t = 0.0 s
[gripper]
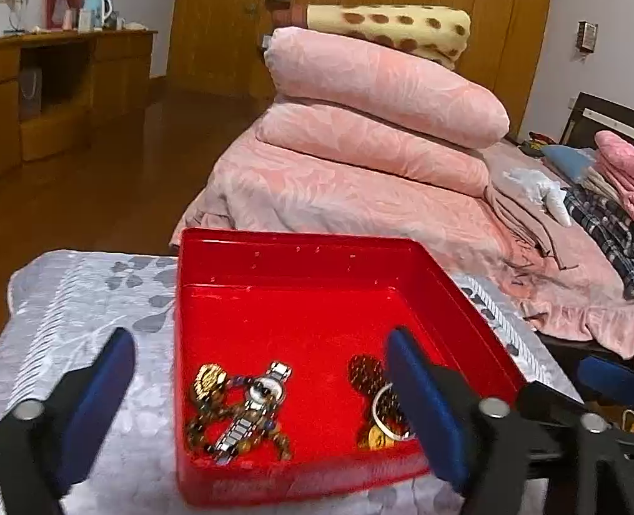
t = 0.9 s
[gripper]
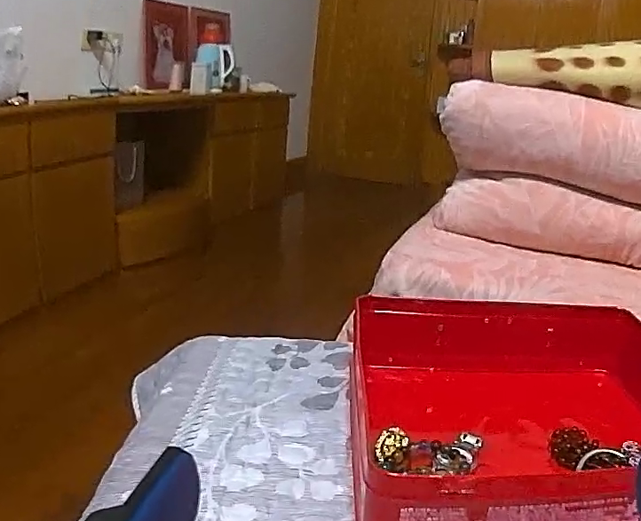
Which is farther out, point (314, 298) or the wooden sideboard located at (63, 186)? point (314, 298)
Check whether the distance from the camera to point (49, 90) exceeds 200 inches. no
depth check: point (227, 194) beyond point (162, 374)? yes
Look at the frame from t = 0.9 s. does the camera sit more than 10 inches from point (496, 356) yes
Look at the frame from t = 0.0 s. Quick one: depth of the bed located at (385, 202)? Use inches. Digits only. 32.7
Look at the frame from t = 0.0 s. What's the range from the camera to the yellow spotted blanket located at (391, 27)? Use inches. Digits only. 32.3
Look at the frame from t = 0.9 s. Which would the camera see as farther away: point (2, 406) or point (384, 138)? point (384, 138)
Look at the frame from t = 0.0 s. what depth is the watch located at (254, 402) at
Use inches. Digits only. 10.2
